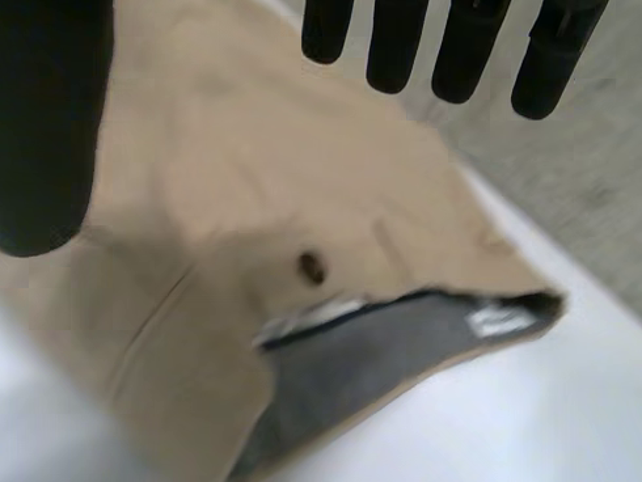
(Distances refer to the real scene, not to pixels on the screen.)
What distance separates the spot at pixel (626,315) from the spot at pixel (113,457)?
0.561 metres

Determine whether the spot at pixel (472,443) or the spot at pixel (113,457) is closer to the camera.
the spot at pixel (113,457)

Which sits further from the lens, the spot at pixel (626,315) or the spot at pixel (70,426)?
the spot at pixel (626,315)

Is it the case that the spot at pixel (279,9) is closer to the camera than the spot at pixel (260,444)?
no

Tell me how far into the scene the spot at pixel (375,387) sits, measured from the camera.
0.243 metres

